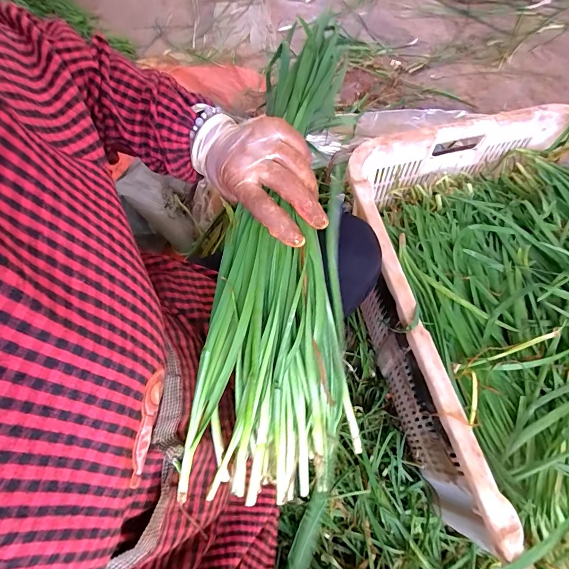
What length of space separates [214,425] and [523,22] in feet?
5.829

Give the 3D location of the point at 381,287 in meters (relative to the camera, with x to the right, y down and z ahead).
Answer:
(0.163, 0.004, 0.588)

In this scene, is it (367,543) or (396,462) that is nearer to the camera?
(367,543)

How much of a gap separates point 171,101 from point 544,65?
59.56 inches

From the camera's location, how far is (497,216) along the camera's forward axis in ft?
1.916

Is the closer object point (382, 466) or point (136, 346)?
point (136, 346)

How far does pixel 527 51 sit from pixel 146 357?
5.673 ft

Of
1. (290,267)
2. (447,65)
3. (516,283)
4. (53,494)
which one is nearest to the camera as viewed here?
(53,494)

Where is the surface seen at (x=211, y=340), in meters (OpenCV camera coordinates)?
(-0.063, 0.048, 0.300)

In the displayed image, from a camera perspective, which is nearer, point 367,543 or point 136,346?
point 136,346

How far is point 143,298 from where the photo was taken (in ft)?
0.828

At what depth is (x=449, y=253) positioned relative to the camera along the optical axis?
59.2 centimetres

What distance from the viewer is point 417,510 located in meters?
0.646

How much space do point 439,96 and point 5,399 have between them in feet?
4.603

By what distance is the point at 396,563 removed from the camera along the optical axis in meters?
0.585

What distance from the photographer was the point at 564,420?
1.442ft

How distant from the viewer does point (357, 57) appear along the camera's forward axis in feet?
4.060

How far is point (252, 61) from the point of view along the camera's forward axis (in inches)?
48.51

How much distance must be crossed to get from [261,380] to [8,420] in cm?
18.0

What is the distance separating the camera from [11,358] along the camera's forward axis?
16.1cm

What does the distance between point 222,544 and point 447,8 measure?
1845 millimetres

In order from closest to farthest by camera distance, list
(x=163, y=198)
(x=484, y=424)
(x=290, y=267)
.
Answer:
1. (x=290, y=267)
2. (x=484, y=424)
3. (x=163, y=198)

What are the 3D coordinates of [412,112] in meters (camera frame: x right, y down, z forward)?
(0.282, -0.378, 0.765)
